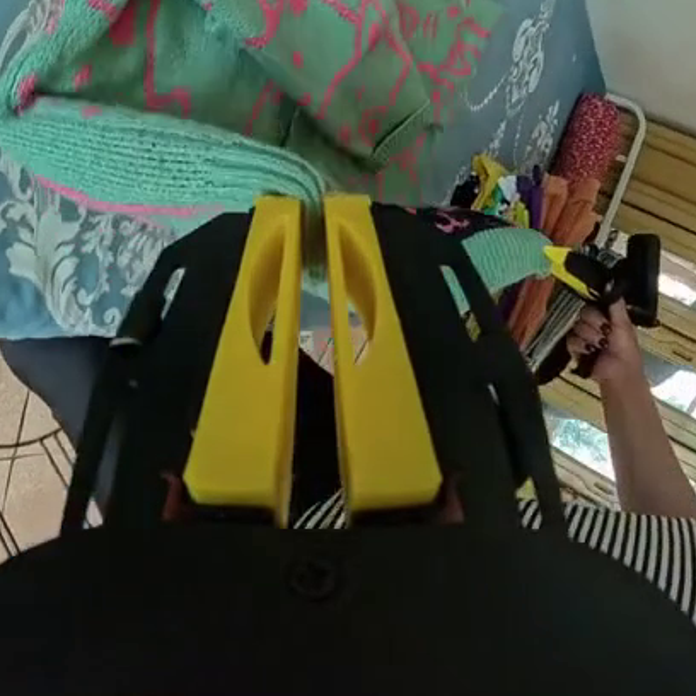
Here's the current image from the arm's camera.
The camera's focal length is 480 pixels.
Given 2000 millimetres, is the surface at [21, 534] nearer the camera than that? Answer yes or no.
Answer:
yes
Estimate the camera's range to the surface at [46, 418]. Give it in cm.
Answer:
It's roughly 117.1 centimetres from the lens.
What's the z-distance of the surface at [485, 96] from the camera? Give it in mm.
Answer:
Its depth is about 834 millimetres.
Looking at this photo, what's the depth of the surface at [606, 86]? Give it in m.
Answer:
1.588 metres, roughly.
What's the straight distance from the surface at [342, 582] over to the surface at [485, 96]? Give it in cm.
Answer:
Best guess: 97.2 centimetres.
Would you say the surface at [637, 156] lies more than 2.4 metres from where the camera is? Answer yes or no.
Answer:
no
